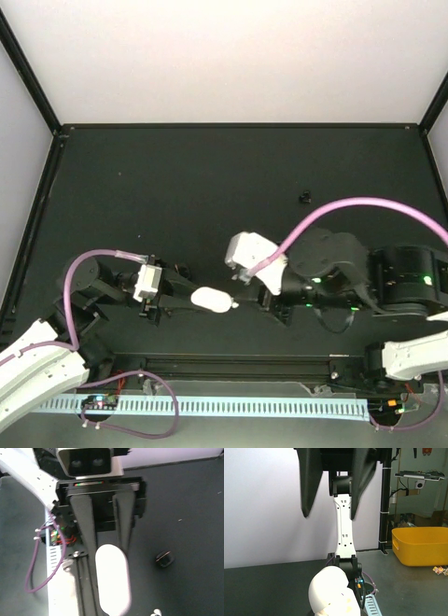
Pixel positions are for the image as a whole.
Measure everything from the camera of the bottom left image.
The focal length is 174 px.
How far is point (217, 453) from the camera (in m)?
0.861
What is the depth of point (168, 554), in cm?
49.9
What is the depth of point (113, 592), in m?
0.157
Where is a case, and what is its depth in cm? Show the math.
Location: (113, 579)
Endpoints: (97, 582), (129, 579)
Size in the image = √((129 - 97)² + (582 - 579)²) = 32 px
True size ≈ 3.1 cm
Depth = focal length · true size / size in the image = 174 · 3.1 / 32 = 16.9 cm
